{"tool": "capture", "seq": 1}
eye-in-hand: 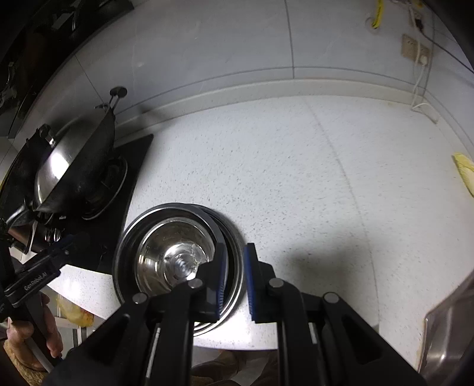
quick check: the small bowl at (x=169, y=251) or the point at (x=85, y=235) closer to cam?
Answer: The small bowl at (x=169, y=251)
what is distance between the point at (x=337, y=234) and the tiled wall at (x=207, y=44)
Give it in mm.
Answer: 496 mm
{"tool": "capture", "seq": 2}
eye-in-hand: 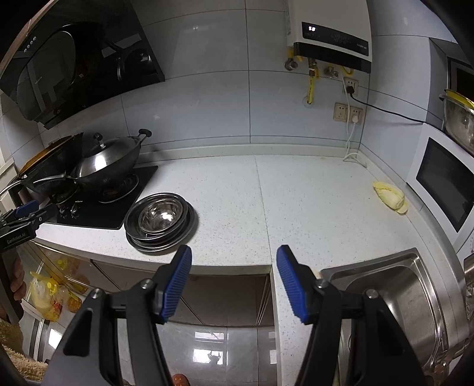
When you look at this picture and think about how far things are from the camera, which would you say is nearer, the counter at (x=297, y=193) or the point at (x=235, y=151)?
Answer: The counter at (x=297, y=193)
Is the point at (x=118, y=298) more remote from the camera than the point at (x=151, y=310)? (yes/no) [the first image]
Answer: Yes
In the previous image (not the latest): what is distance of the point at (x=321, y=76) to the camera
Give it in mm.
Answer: 389 mm
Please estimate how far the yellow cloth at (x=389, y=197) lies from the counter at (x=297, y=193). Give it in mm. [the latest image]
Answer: 370 mm
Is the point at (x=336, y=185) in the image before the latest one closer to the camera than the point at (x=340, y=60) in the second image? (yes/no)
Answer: Yes
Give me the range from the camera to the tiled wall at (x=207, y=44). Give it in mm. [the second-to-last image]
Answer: 326 mm
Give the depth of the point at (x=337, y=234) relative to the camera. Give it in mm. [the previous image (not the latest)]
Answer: 233 mm
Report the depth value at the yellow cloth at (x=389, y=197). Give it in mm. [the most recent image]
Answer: 481 mm
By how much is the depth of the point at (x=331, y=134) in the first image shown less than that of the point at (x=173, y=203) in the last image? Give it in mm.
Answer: 160 mm
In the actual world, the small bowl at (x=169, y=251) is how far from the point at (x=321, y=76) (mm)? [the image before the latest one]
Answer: 565 mm
